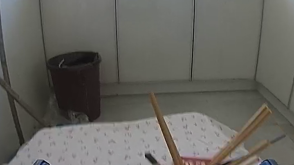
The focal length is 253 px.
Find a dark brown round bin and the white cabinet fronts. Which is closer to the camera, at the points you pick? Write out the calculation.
Dark brown round bin: at (76, 83), depth: about 105.3 cm
White cabinet fronts: at (155, 22), depth: about 125.7 cm
Compare the depths: 105.3 < 125.7
Answer: dark brown round bin
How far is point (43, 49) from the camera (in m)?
1.239
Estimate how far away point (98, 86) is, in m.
1.167
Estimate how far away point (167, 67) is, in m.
1.373
